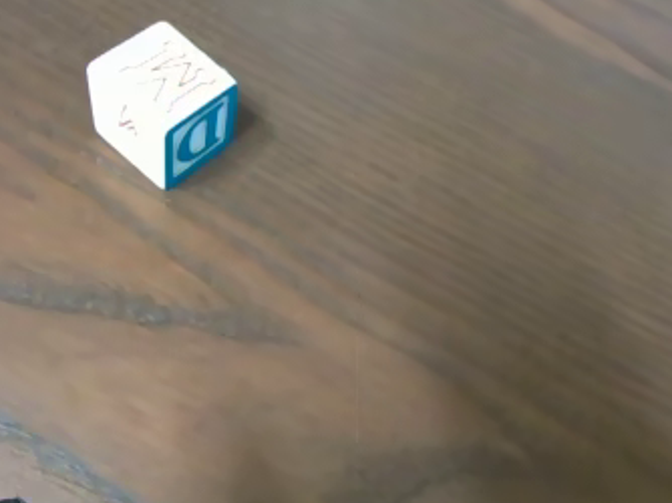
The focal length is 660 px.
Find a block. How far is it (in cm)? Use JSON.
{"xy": [163, 93], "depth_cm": 17.6}
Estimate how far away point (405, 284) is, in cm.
20.9
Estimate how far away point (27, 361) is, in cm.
17.2
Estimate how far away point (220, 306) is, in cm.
19.1
